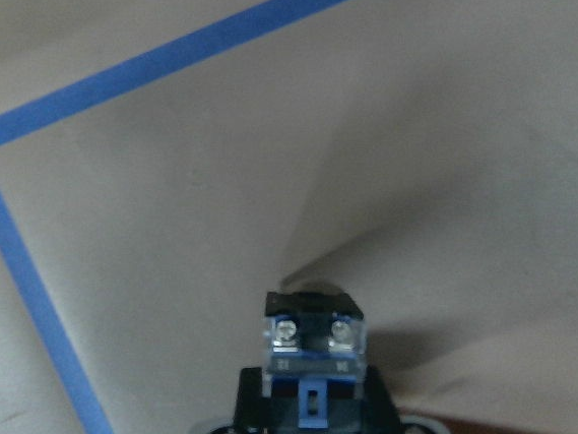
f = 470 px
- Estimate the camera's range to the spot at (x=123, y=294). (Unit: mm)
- It's about 174mm away.
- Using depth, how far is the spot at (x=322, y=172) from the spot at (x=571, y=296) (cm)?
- Roughly 10.1cm in a straight line.
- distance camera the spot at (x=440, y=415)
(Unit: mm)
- 178mm from the camera.
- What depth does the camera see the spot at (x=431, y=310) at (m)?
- Close to 0.174m.
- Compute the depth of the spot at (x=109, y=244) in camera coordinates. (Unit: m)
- Close to 0.172m.
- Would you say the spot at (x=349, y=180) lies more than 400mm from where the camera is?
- No
